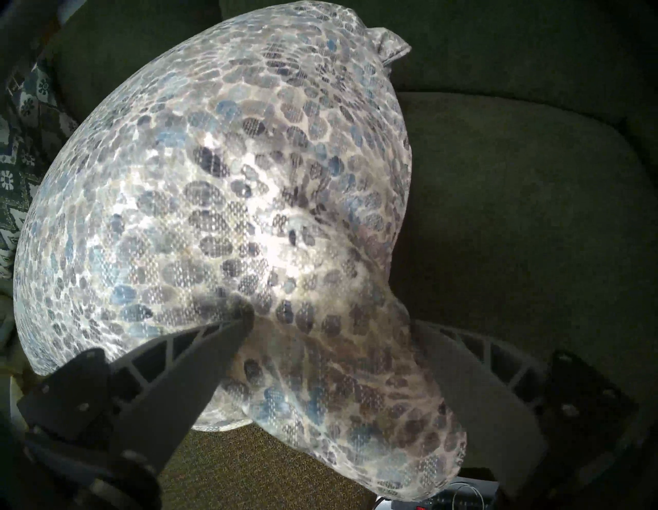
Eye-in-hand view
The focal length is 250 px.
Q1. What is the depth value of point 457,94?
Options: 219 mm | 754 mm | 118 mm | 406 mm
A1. 406 mm

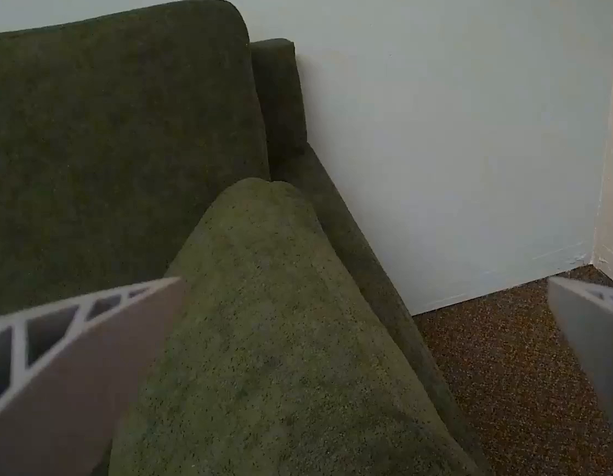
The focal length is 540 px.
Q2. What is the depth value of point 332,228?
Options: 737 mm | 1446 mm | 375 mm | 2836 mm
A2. 737 mm

